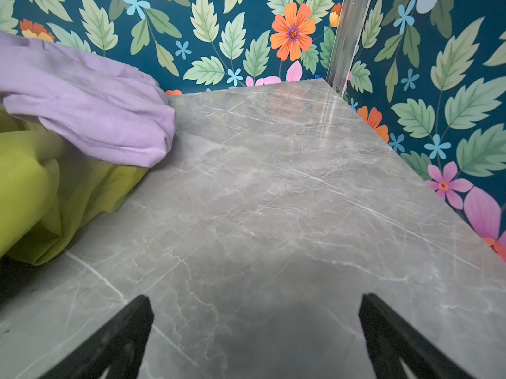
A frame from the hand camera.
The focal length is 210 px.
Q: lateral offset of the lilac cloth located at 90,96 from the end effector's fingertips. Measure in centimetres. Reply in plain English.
The sideways correction needed to align the end effector with the lilac cloth located at 90,96 is 14.5 centimetres to the left.
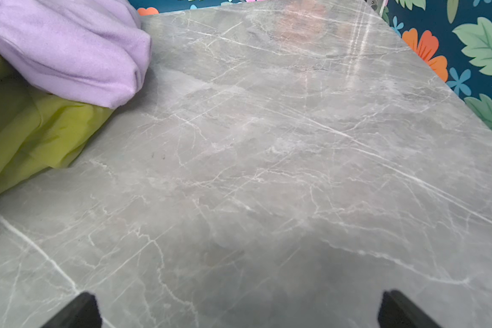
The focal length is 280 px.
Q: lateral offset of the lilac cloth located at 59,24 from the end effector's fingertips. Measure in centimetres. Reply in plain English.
The sideways correction needed to align the end effector with the lilac cloth located at 59,24 is 12.1 centimetres to the left.
